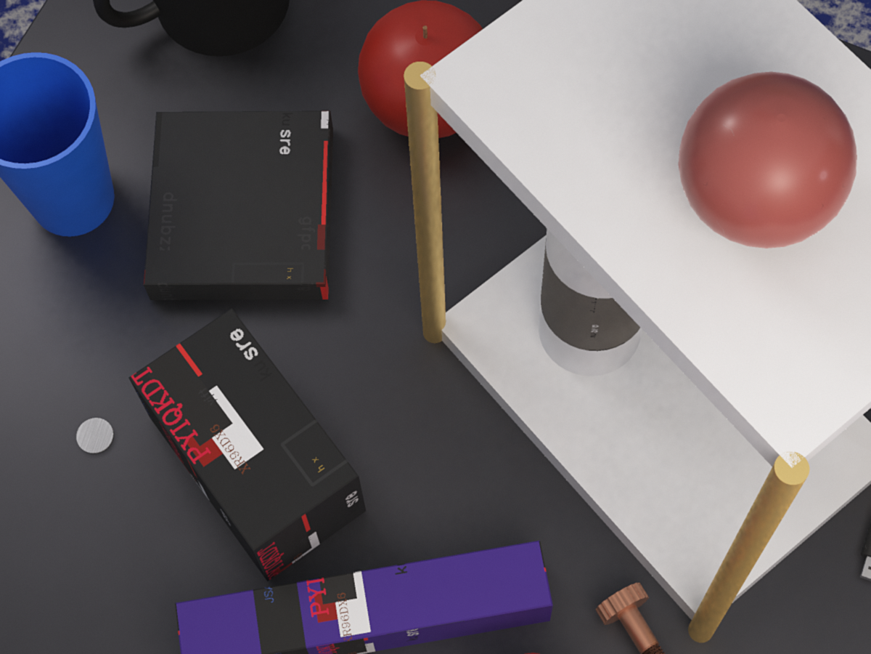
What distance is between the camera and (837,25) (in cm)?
195.7

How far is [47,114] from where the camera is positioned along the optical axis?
3.389 ft

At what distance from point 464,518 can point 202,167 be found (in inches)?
10.44

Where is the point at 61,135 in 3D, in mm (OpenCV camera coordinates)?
(-226, -115, 1053)

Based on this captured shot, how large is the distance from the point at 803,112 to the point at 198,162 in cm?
47.9

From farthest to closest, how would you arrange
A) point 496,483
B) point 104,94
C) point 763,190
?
1. point 104,94
2. point 496,483
3. point 763,190

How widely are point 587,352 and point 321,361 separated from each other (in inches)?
6.42

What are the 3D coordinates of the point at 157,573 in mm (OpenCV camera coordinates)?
(-157, 139, 986)

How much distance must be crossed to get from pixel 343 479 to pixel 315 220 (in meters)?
0.182

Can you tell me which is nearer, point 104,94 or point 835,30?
point 104,94

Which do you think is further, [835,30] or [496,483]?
[835,30]

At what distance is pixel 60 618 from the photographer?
977mm

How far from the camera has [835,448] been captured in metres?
0.987

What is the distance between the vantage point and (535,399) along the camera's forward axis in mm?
1002

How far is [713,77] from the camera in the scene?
75.5cm

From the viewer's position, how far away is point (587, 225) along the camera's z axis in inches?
28.73

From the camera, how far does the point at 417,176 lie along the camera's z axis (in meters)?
0.835

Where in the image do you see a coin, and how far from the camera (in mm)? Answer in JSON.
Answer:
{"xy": [95, 435], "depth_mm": 1015}
